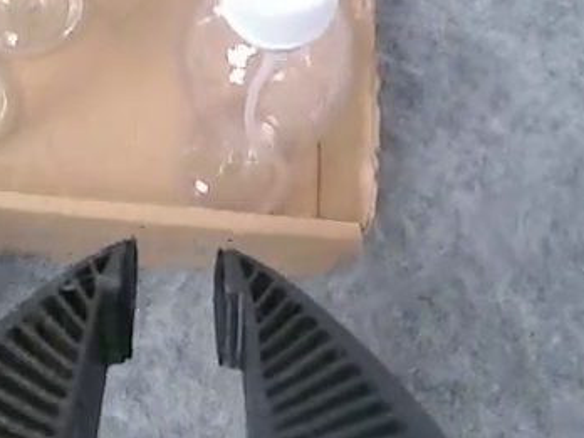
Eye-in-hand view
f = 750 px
Input: How far is the spot at (531, 353) from me, looking through this camera?
[A] 25.8cm [B] 51.1cm
Output: A
Input: From the camera's point of view, which is nearer: the spot at (542, 401) or the spot at (57, 343)?
[A] the spot at (57, 343) [B] the spot at (542, 401)
Output: A
Input: How far do you reckon the spot at (168, 84) is from the spot at (279, 249)?
[A] 4.4cm [B] 8.3cm [C] 1.2cm [D] 2.3cm
Output: B
Input: Guess how far the spot at (279, 249) is from the lens.
[A] 9.7cm [B] 21.3cm [C] 46.5cm [D] 101.6cm
Output: B
Input: The spot at (2, 267) — depth?
[A] 45.8cm [B] 12.0cm [C] 23.5cm
Output: C
Input: Please tell me the depth of the spot at (168, 84) as seen from the camera.
[A] 14.7cm [B] 26.1cm
Output: B
Input: Camera-to-spot at (527, 212) range?
[A] 27.2cm [B] 41.5cm
Output: A
